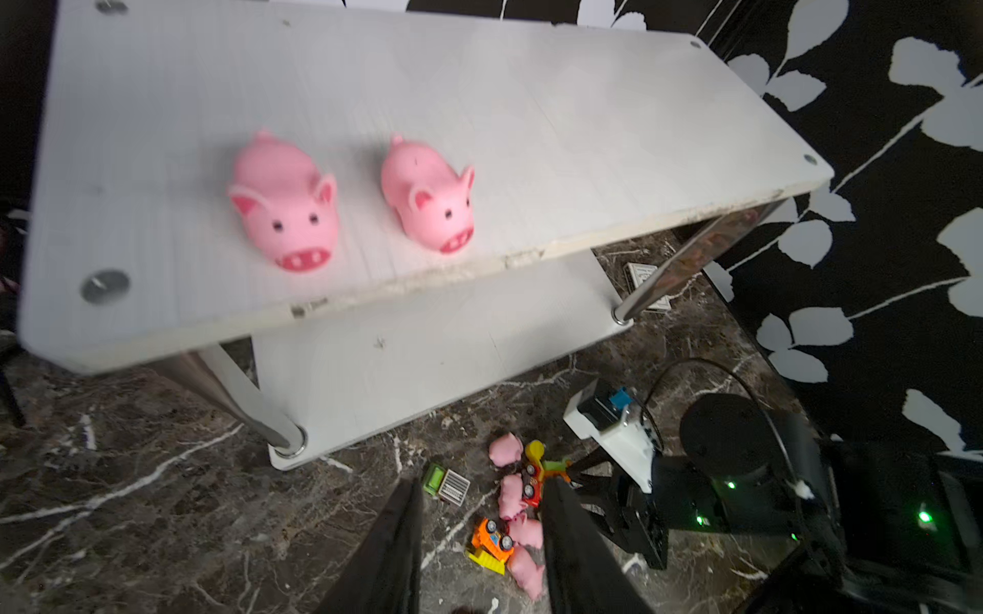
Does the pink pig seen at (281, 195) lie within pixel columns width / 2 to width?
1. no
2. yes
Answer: 1
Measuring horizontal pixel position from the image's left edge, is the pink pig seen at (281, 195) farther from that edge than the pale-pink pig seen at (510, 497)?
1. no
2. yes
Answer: 1
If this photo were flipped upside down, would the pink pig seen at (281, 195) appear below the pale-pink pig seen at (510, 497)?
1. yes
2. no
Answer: 1
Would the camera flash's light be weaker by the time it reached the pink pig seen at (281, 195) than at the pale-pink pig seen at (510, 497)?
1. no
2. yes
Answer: 1
